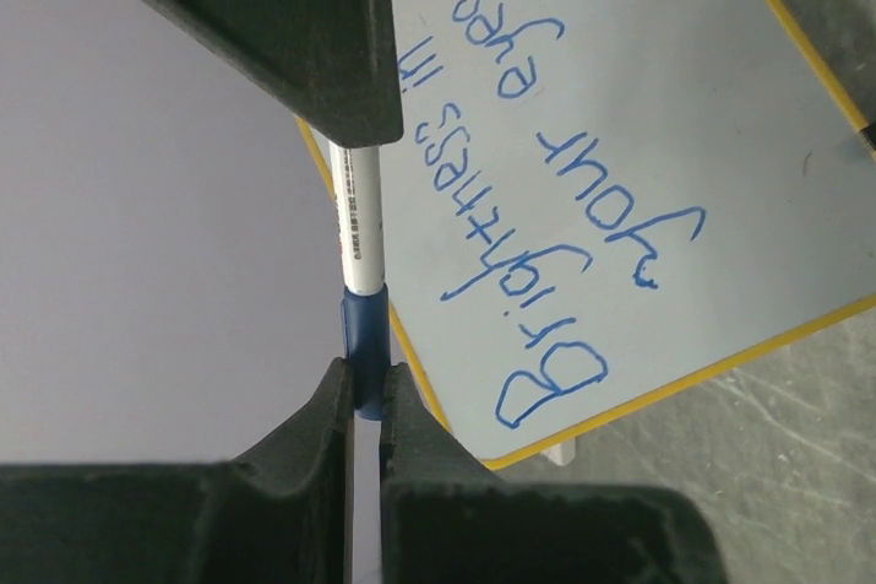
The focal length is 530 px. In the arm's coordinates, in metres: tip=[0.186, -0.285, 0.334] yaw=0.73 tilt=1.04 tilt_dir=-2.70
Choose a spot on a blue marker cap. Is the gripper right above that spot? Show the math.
Blue marker cap: at (364, 309)
Where the gripper would land: (867, 163)
Offset right in the image ~ 0.004 m
Offset up in the image ~ 0.023 m (as if seen from straight overhead; perspective puts the point's pixel below the landing spot)
Image right, in the arm's axes = (cos(yaw), sin(yaw)) = (cos(0.73), sin(0.73)) = (0.745, 0.667)
Image up, in the arm's axes = (-sin(yaw), cos(yaw)) = (-0.667, 0.745)
Move = offset right * image right + offset up * image up = 0.004 * (0.745, 0.667) + 0.023 * (-0.667, 0.745) = (-0.012, 0.020) m
Target = tip + move = (0.186, -0.285) + (-0.012, 0.020) = (0.174, -0.265) m
Distance to move = sqrt((-0.012)**2 + 0.020**2) = 0.023 m
Lined up (within 0.02 m)? 0.023 >= 0.02, so no
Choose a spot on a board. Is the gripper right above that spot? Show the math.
Board: at (648, 214)
Where the gripper would land: (867, 163)
Offset right in the image ~ -0.062 m
Offset up in the image ~ -0.037 m
Image right, in the arm's axes = (cos(yaw), sin(yaw)) = (cos(0.73), sin(0.73)) = (0.745, 0.667)
Image up, in the arm's axes = (-sin(yaw), cos(yaw)) = (-0.667, 0.745)
Move = offset right * image right + offset up * image up = -0.062 * (0.745, 0.667) + (-0.037) * (-0.667, 0.745) = (-0.022, -0.069) m
Target = tip + move = (0.186, -0.285) + (-0.022, -0.069) = (0.164, -0.354) m
Distance to move = sqrt((-0.022)**2 + (-0.069)**2) = 0.072 m
Lined up (within 0.02 m)? 0.072 >= 0.02, so no
